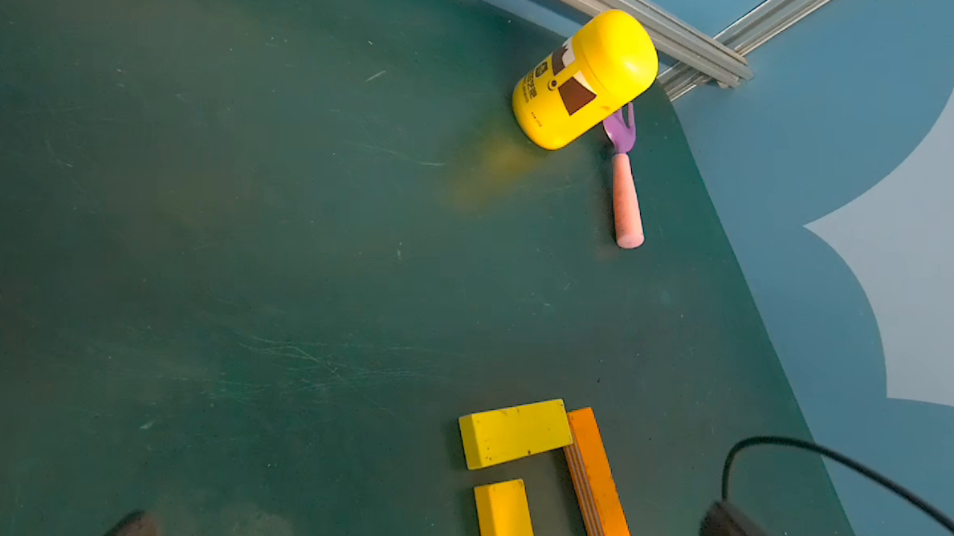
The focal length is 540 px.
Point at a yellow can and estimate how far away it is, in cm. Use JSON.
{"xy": [597, 73], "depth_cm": 42.6}
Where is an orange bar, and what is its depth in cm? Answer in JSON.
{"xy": [603, 514], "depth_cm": 35.3}
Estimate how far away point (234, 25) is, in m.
0.33
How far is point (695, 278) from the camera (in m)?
0.58
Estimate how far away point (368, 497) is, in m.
0.27
